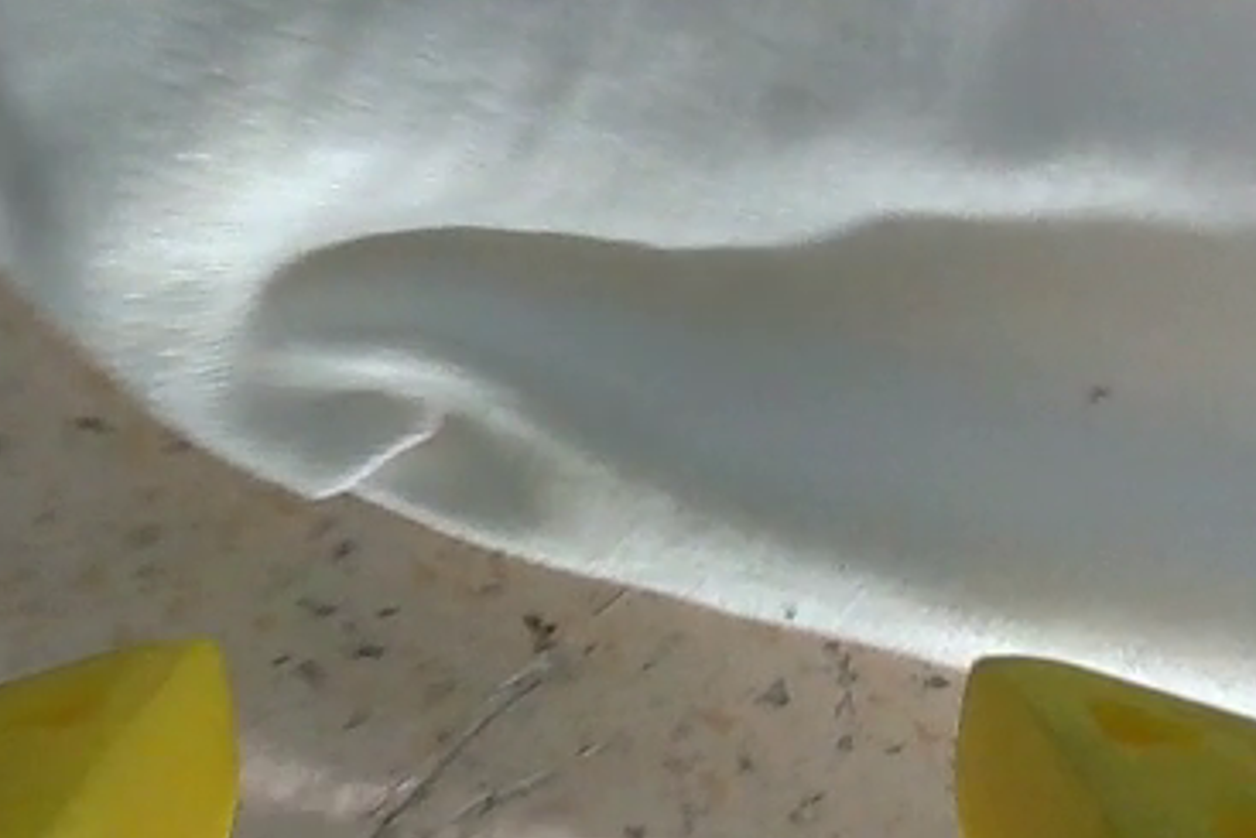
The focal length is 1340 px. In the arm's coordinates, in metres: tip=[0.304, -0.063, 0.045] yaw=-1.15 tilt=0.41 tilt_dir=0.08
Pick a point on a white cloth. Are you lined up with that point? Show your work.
White cloth: at (829, 22)
Where the gripper would land: (547, 578)
Gap right in the image: about 0.025 m
Gap up in the image: about 0.051 m
Image right, in the arm's axes = (cos(yaw), sin(yaw)) = (cos(-1.15), sin(-1.15)) = (0.408, -0.913)
Image up, in the arm's axes = (-sin(yaw), cos(yaw)) = (0.913, 0.408)
Move = gap right * image right + gap up * image up = 0.025 * (0.408, -0.913) + 0.051 * (0.913, 0.408) = (0.057, -0.002) m
New position = tip + move = (0.304, -0.063) + (0.057, -0.002) = (0.361, -0.065) m
Distance to move = sqrt(0.057^2 + (-0.002)^2) = 0.057 m
Lined up (within 0.02 m)? 0.057 >= 0.02, so no
